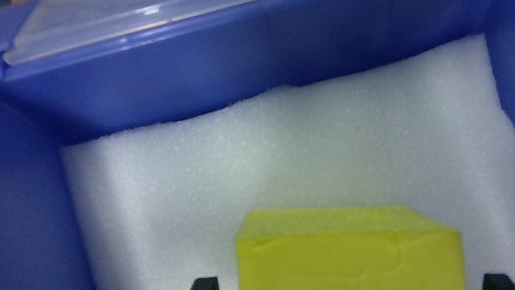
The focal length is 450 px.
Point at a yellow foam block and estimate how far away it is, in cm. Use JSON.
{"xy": [356, 282], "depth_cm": 11.4}
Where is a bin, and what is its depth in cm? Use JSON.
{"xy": [180, 41], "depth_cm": 14.3}
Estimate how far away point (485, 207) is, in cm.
17.8
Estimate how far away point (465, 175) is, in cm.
17.8
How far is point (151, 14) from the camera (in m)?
0.14
